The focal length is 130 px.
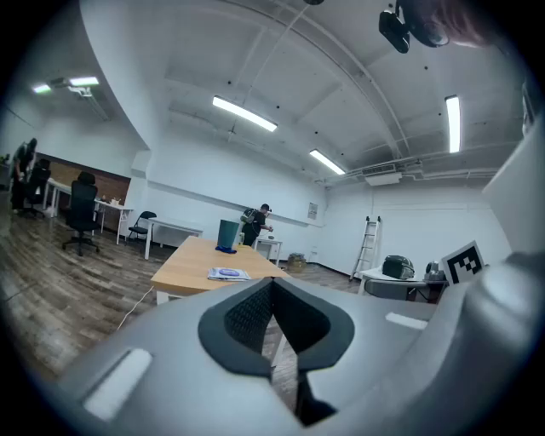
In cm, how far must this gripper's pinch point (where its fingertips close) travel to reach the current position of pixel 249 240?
295.3

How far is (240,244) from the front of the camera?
4.915 feet

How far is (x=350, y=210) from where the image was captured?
12.738 feet

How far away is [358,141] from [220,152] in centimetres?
343.5

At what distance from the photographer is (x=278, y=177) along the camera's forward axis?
12.530 feet

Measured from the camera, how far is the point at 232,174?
3182 millimetres

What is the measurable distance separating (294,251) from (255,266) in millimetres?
3465

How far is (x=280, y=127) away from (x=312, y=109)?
2.797 feet

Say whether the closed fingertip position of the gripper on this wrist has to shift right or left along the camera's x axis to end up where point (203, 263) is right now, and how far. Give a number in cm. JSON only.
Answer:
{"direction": "left", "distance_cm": 43.2}

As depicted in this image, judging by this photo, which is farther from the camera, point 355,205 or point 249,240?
point 355,205

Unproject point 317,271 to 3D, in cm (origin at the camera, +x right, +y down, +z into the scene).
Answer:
(140.9, 173.7, 363.2)

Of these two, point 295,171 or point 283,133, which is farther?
point 295,171

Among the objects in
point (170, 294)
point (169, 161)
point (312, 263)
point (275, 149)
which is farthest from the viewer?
point (312, 263)

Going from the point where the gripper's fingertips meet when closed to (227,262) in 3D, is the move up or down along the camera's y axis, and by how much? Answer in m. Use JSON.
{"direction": "down", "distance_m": 0.293}

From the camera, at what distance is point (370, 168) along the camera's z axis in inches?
104.88

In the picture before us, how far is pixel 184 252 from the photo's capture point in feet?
2.63

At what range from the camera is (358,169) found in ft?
9.63

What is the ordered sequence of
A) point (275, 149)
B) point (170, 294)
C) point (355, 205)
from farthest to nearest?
point (355, 205) → point (275, 149) → point (170, 294)

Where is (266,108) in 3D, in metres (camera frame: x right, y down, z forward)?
(-0.108, -2.191, 2.192)

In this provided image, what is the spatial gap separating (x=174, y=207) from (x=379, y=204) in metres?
5.50

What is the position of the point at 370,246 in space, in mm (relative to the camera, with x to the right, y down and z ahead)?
(2762, 889, 3023)

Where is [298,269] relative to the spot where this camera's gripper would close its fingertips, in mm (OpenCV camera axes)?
(775, 1531, 3388)

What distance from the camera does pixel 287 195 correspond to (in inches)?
156.87

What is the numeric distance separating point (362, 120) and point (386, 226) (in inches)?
107.60

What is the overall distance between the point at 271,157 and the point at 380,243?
3.98 metres

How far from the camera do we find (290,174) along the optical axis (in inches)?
158.91

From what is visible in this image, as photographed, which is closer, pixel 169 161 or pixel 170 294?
pixel 170 294
